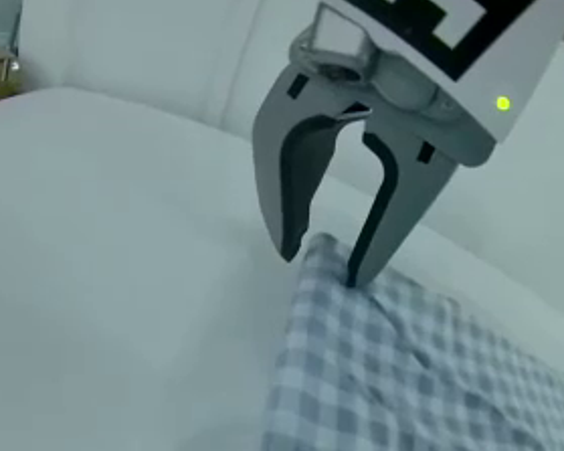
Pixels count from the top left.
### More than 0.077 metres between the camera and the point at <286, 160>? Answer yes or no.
Yes

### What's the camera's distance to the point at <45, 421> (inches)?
3.8 inches, roughly.

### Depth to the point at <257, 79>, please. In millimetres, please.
The depth is 471 millimetres.

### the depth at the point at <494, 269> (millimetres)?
Close to 410 millimetres.

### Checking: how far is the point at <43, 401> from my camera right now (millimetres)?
The depth is 104 millimetres.

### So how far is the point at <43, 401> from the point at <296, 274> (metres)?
About 0.177 metres apart.

